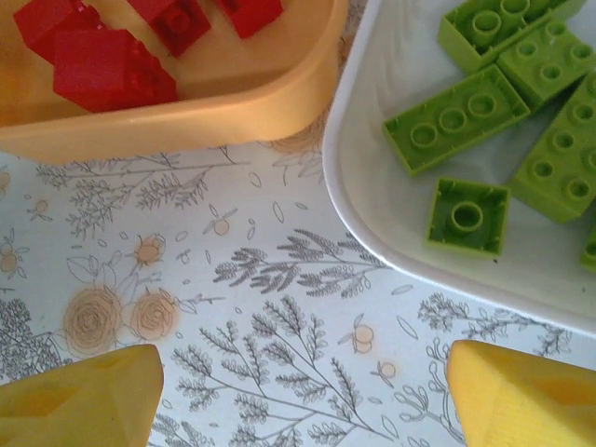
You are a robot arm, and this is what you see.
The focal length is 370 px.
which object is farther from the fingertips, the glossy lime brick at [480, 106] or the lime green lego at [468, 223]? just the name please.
The glossy lime brick
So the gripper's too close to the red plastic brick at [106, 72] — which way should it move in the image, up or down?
Down
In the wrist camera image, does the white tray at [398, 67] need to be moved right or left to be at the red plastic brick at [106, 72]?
Left
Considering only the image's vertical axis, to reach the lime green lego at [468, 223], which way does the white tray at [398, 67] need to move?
Down
